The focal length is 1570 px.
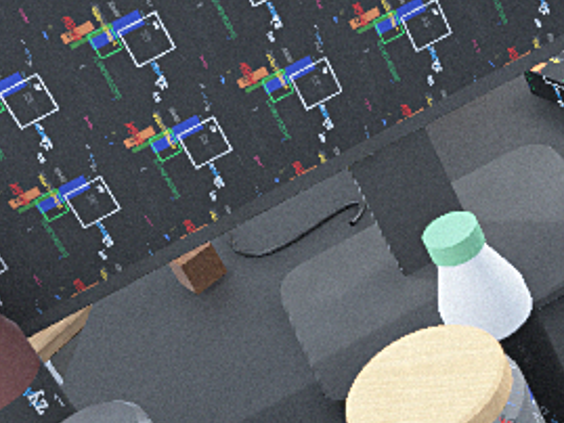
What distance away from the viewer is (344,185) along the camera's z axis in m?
1.20

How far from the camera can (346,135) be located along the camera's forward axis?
0.98m

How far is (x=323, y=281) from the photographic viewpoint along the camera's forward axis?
108.7cm

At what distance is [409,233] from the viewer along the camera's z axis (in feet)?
3.40

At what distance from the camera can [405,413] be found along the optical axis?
0.73m

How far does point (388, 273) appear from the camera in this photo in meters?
1.06

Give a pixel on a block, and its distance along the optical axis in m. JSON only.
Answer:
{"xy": [198, 269], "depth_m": 1.157}

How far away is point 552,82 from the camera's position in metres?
1.14

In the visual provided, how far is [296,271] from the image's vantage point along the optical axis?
111.2 centimetres
